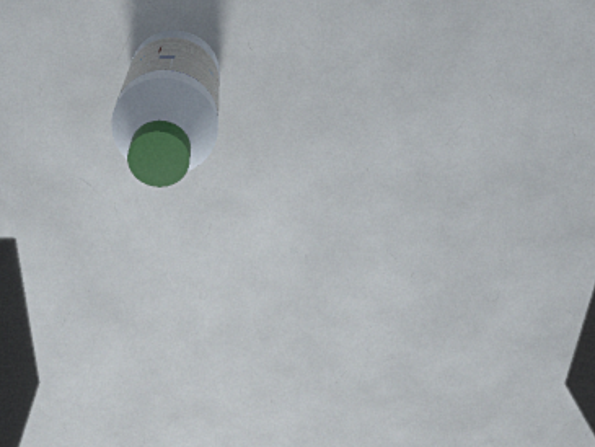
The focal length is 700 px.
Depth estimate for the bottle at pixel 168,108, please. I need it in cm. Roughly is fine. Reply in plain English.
The camera is 34 centimeters from the bottle at pixel 168,108.

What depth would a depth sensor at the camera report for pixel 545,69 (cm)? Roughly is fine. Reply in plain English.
It's roughly 45 centimeters from the lens.

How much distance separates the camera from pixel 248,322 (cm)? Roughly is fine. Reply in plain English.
Roughly 54 centimeters from the viewpoint.

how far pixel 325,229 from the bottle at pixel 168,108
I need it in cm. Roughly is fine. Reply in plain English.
19 centimeters

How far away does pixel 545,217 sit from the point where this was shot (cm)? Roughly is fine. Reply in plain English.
Close to 51 centimeters.

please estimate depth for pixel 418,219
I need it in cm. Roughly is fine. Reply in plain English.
I'd say 50 centimeters.

